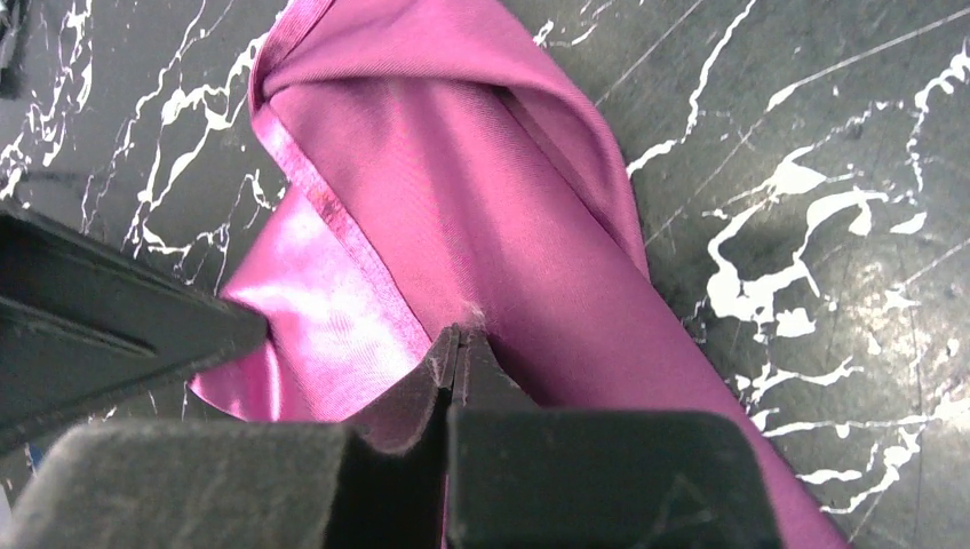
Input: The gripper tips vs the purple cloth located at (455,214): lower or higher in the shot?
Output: lower
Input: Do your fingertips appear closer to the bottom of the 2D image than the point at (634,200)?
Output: yes
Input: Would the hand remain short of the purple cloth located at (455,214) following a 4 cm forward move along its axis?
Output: no
